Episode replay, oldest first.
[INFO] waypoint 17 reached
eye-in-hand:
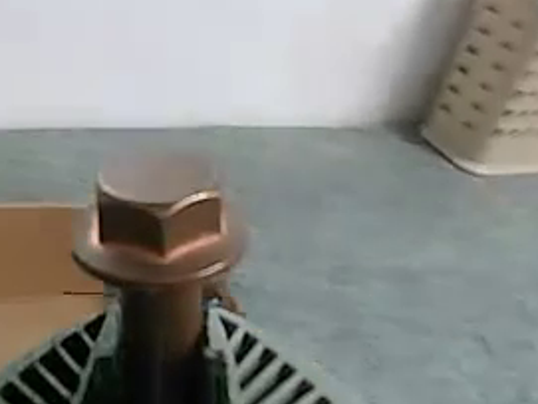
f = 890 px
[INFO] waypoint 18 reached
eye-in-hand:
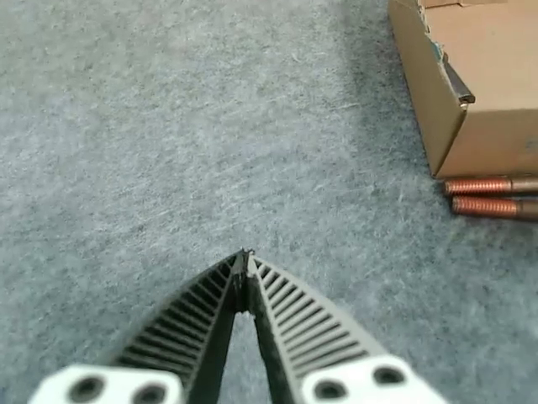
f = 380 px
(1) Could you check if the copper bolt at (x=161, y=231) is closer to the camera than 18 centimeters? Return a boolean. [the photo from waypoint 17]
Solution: true
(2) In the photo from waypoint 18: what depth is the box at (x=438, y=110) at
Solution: 18.6 centimeters
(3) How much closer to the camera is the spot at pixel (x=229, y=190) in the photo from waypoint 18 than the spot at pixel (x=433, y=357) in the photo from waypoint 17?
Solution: 26.1 centimeters
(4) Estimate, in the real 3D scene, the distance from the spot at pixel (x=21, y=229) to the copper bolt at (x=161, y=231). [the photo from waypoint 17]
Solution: 29.0 centimeters
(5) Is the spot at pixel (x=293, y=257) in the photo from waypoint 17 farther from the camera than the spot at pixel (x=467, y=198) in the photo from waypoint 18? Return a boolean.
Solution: true
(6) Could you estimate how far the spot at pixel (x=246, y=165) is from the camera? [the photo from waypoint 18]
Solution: 22.3 centimeters
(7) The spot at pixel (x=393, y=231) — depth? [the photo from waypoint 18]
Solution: 19.0 centimeters
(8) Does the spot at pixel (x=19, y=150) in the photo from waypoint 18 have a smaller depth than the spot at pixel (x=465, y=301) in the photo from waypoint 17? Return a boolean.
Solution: true
